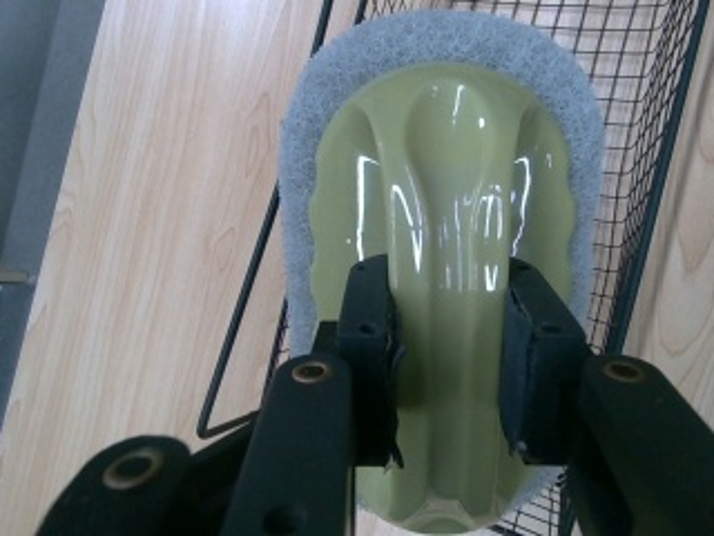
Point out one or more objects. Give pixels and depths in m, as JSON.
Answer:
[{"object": "scrubber", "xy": [442, 177], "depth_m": 0.086}]

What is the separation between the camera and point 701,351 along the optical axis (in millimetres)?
224

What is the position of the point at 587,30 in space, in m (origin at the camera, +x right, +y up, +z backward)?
(0.128, 0.132, -0.258)

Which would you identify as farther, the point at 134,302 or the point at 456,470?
the point at 134,302

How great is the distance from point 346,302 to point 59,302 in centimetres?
41.0

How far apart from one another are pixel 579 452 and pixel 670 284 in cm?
20.4

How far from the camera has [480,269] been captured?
8.6cm

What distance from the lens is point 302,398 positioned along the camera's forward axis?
0.066 m

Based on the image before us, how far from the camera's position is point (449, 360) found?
88 millimetres

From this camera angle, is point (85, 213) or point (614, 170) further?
point (85, 213)

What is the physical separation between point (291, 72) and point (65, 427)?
330mm

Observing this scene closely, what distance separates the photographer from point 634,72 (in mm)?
247

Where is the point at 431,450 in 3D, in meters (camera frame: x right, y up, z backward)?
(0.014, -0.034, -0.091)

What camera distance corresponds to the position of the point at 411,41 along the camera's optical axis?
10.6cm

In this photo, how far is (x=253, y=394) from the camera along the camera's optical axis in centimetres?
33.0

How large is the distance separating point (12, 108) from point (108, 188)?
4.280ft

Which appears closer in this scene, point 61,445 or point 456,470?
point 456,470

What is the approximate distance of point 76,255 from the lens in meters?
0.409
